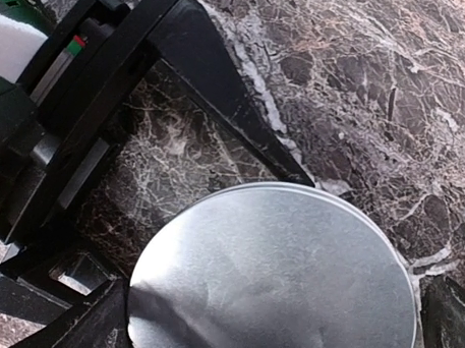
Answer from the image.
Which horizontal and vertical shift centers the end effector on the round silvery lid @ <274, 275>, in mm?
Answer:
left by 1 millimeter, up by 15 millimeters
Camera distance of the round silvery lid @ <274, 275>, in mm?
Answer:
85 millimeters
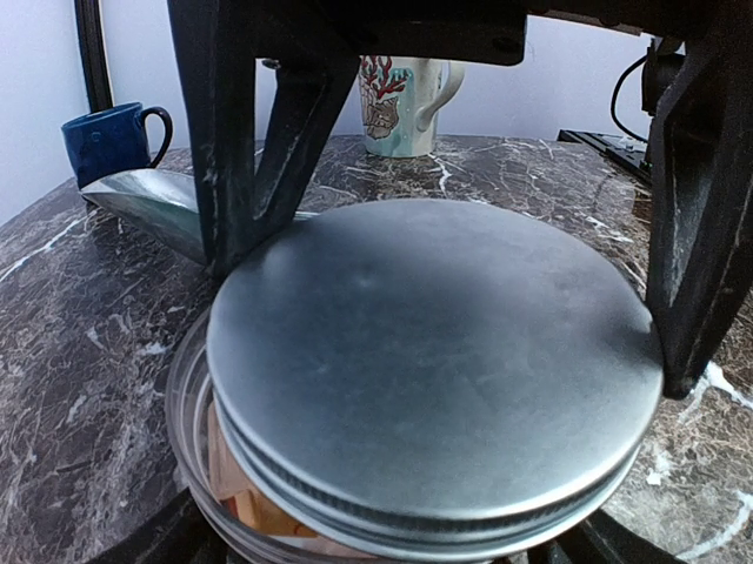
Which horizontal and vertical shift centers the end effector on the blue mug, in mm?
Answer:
left by 250 millimeters, up by 84 millimeters
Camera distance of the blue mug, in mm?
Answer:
310 millimeters
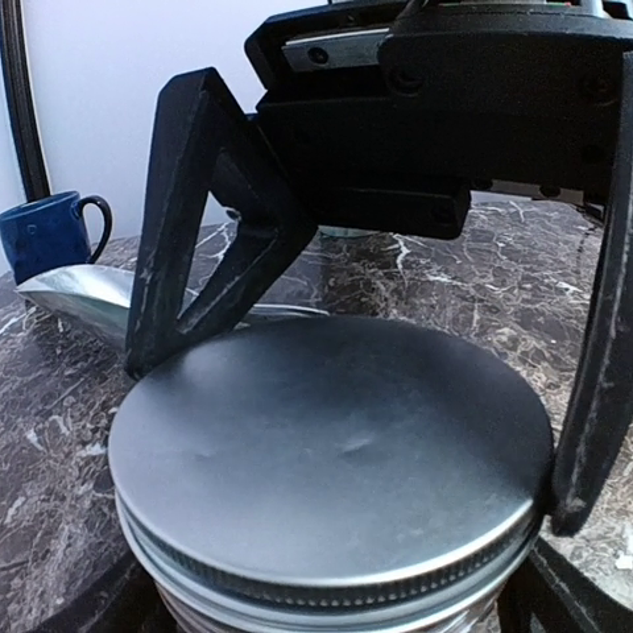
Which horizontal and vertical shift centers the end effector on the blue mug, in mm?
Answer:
left by 263 millimeters, up by 17 millimeters
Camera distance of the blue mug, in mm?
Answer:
350 millimeters
